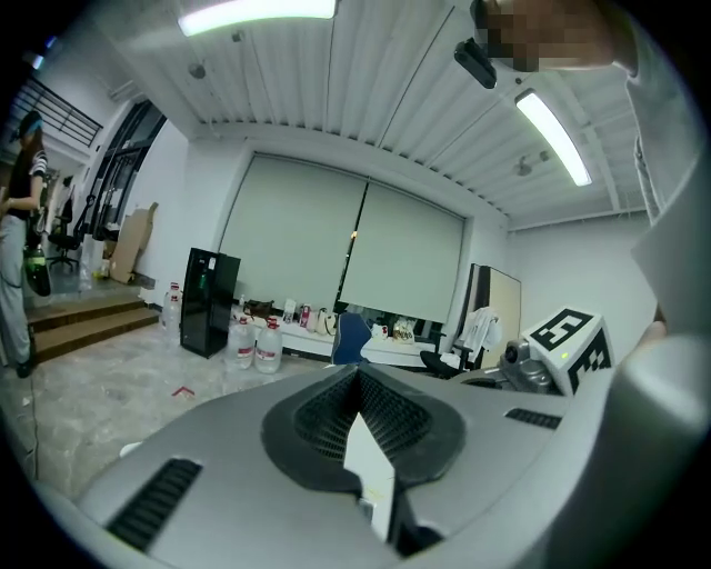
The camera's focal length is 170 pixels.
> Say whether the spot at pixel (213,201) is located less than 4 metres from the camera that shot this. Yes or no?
yes
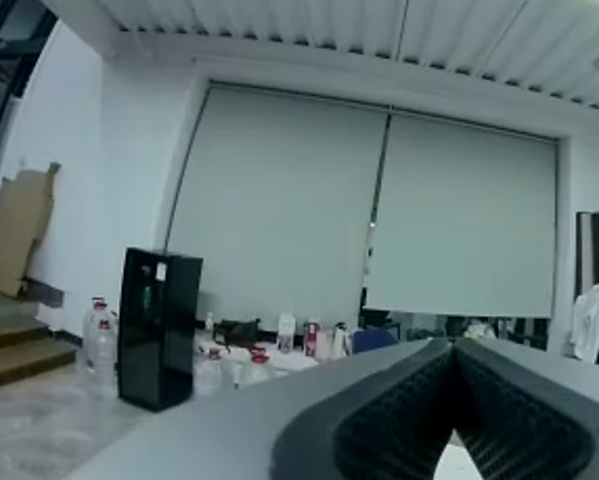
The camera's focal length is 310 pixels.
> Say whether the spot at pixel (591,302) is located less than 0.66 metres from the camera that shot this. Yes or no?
no
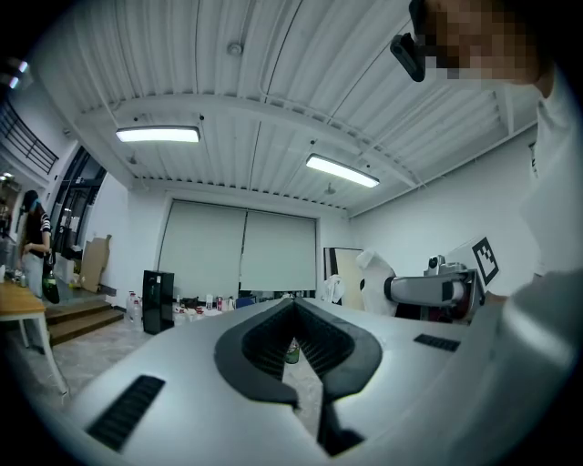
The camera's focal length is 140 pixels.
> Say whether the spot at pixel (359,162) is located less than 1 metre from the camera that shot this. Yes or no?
no
